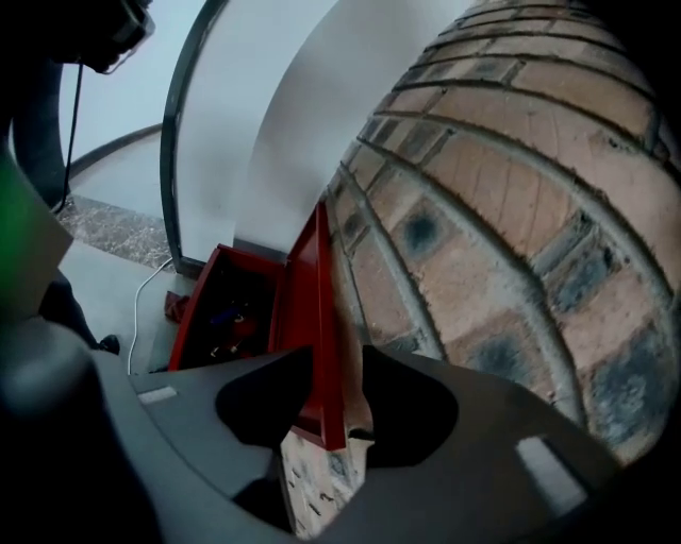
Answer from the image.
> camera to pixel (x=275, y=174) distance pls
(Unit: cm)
31.0 centimeters
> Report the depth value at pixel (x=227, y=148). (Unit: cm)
36.2 centimeters
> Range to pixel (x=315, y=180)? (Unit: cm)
33.7 centimeters
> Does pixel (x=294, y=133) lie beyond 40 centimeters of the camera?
No
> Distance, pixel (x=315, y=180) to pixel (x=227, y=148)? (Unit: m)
0.332 meters
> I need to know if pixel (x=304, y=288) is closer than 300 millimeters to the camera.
Yes
